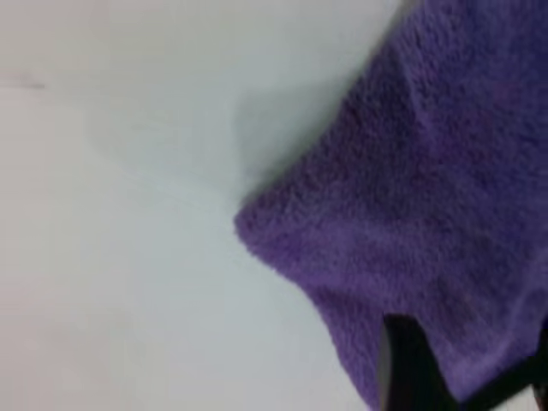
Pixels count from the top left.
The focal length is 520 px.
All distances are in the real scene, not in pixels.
As the crow flies, the point at (396,288) to the point at (150,336) is 4.3 inches.
In camera coordinates, the point at (128,233) has a depth of 7.4 inches.
The distance from the camera to the point at (242,121) comes out to 6.1 inches.
Measured from the camera, the point at (150,336) sits behind the point at (378,229) by 2.3 inches.
The picture puts the point at (389,181) at a depth of 6.2 inches.
In the real scene, the point at (242,121) and the point at (389,181) are separated by 1.9 inches, point to point.
As far as I can tell, the point at (199,145) is 6.4 inches from the camera.
From the lens, the point at (396,288) is about 7.0 inches away.
